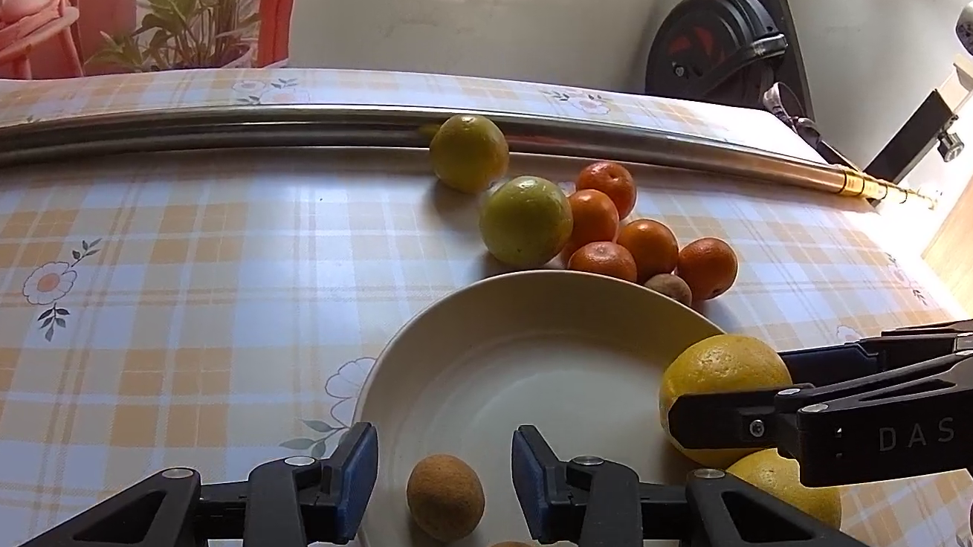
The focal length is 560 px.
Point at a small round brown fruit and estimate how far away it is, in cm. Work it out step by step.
Pixel: (445, 498)
Opposite edges: (408, 506), (481, 488)
Size in the image = sqrt((481 - 408)^2 + (506 - 488)^2) = 75 px
Physical size ≈ 2.4 cm
Distance from the camera = focal length * physical size / size in the image = 560 * 2.4 / 75 = 17.9 cm
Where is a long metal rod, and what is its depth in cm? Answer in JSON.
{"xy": [247, 125], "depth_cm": 32.2}
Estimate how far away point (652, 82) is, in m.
1.36
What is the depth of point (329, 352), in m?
0.24
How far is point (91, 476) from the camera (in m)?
0.17
